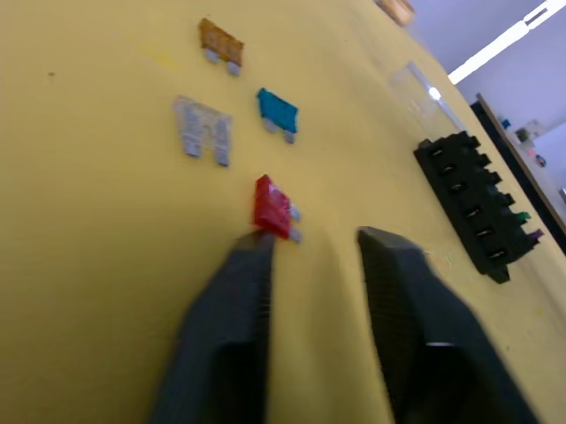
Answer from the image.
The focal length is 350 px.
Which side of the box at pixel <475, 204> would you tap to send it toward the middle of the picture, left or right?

right

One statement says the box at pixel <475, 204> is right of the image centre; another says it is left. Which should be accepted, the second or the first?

the first

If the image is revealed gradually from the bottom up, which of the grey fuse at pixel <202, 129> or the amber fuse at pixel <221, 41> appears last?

the amber fuse

